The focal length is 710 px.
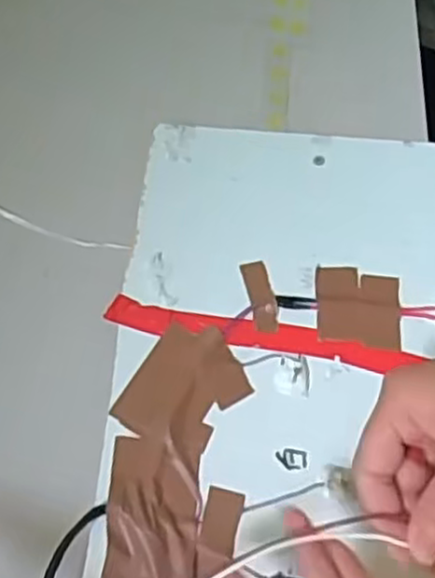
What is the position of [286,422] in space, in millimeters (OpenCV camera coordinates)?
(40, 75, 432)

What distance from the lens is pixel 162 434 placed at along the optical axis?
0.429 meters

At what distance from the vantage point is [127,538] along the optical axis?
0.405 meters

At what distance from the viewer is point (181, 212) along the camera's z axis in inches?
19.00

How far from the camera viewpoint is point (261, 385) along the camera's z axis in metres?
0.439

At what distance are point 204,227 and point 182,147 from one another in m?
0.065

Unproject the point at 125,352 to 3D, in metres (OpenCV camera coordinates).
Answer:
(-0.056, 0.036, 0.450)

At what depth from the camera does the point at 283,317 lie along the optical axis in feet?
1.493

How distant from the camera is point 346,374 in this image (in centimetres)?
44.2

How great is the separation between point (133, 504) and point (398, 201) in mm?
256

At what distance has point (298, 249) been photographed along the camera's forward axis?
475 mm

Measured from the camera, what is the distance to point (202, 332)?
44.8 cm

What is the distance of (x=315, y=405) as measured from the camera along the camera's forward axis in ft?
1.425

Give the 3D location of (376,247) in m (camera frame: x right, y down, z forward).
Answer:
(0.107, -0.029, 0.475)

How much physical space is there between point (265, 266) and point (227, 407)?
94mm

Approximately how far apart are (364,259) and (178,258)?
0.402 ft
